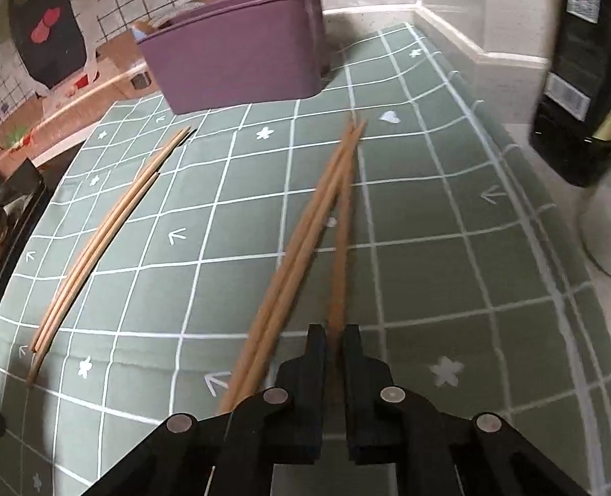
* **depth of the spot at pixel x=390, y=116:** 22.3 centimetres
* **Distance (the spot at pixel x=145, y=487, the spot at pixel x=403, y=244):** 14.8 centimetres
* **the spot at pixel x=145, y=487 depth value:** 4.6 centimetres
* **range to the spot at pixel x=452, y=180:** 17.2 centimetres
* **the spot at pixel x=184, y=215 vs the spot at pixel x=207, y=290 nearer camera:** The spot at pixel x=207, y=290
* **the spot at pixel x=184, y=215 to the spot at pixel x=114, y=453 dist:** 15.9 centimetres
